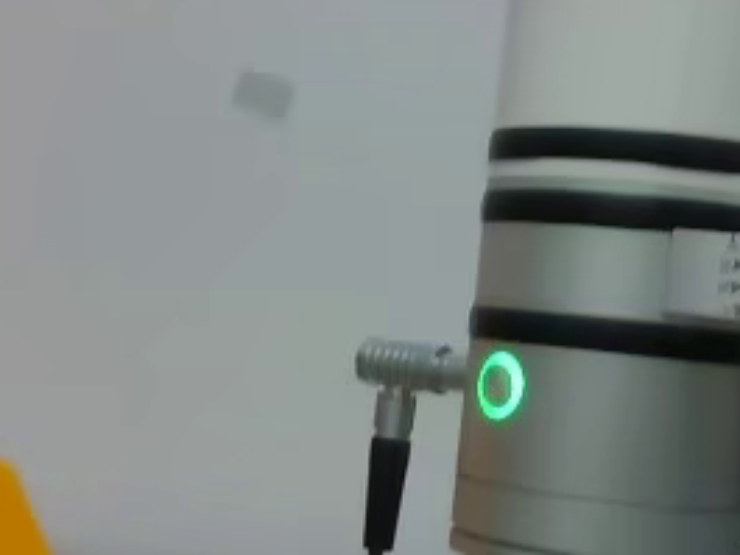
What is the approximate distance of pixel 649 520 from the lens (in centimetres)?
33.8

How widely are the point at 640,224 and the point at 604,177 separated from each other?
12mm

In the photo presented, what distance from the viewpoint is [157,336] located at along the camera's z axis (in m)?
0.893

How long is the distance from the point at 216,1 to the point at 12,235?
0.165 m

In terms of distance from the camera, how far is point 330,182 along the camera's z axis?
87.7 centimetres

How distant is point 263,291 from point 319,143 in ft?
0.269

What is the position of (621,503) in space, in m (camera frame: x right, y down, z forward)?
(0.049, 0.045, 0.337)

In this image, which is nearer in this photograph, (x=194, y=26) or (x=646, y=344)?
(x=646, y=344)

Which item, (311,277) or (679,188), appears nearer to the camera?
(679,188)

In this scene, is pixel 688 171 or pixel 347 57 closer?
pixel 688 171

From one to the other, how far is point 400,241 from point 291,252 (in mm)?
57

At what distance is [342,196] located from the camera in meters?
0.877

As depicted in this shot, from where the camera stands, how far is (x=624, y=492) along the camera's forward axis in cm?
33.7

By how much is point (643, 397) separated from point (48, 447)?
614 millimetres

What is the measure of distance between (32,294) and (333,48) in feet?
0.678

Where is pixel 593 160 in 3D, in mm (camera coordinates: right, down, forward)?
(44, -23, 340)

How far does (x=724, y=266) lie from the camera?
13.28 inches

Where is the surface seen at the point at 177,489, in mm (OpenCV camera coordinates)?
(-102, 113, 895)

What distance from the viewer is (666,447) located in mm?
339

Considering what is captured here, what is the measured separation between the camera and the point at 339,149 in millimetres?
876

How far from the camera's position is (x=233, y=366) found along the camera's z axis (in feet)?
2.912
